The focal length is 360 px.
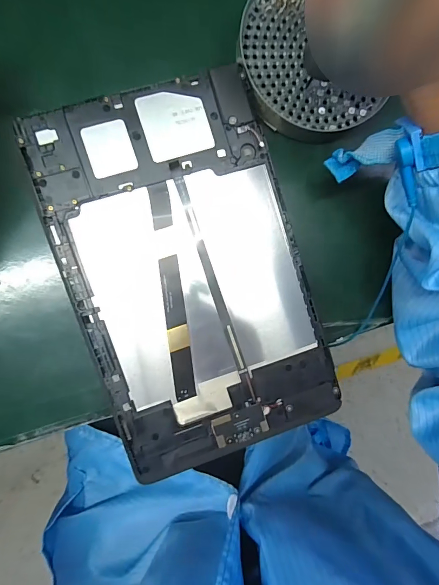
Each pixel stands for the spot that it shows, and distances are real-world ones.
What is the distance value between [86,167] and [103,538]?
337mm

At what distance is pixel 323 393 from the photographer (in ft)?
0.821

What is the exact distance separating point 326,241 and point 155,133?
15.1 centimetres

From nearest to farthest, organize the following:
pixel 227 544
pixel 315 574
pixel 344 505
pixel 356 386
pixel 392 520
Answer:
pixel 315 574, pixel 227 544, pixel 392 520, pixel 344 505, pixel 356 386

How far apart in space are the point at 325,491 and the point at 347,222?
265 millimetres

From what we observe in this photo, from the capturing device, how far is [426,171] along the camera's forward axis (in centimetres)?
20.2

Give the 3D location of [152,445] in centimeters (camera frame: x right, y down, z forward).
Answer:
(-4.4, 10.2, 23.9)

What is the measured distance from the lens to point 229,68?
0.239 metres

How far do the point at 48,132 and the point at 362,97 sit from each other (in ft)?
0.719

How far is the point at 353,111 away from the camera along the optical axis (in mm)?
265

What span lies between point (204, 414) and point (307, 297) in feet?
0.353

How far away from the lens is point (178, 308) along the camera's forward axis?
0.241 meters

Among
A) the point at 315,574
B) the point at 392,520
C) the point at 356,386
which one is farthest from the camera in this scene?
the point at 356,386

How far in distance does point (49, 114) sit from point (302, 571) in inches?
12.82

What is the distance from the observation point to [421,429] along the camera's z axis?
27.2 centimetres

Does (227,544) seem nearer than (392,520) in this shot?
Yes

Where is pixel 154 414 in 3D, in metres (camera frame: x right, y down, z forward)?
(-0.044, 0.082, 0.240)

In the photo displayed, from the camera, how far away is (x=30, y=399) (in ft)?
0.841

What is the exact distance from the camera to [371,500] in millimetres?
312

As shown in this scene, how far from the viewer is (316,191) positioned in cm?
27.7

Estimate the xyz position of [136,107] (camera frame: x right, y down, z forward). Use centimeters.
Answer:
(-5.3, -11.8, 23.4)

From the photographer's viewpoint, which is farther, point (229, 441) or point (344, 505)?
point (344, 505)

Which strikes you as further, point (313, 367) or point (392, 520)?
point (392, 520)
